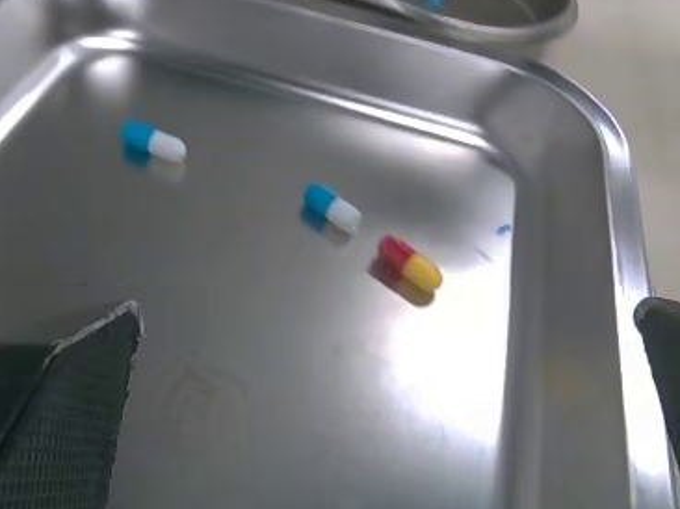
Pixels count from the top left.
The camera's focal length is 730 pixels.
At what distance from the camera does pixel <91, 2> appear? Tell me briefly.
Depth: 9.9 inches.

I want to know how far pixel <101, 164> is from the camera. Answer in a sentence.
Pixel <101, 164> sits about 8.4 inches away.

how far pixel <532, 155> from pixel <456, 431>
Answer in a sentence.
That's roughly 4.4 inches.

Range to pixel <459, 272>? Answer in a sentence.
I'd estimate 8.2 inches.

